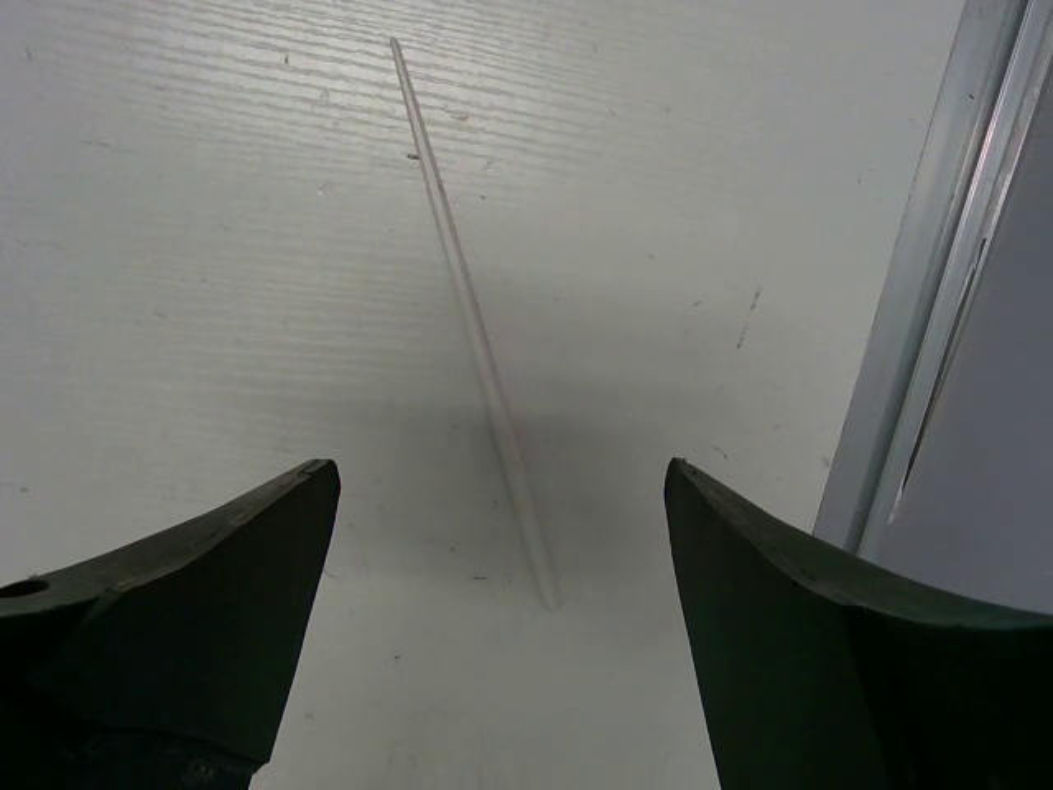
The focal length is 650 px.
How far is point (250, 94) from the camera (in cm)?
21.8
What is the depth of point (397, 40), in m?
0.217
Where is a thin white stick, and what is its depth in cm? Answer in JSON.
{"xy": [538, 558], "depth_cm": 28.3}
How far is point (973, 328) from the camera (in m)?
0.293
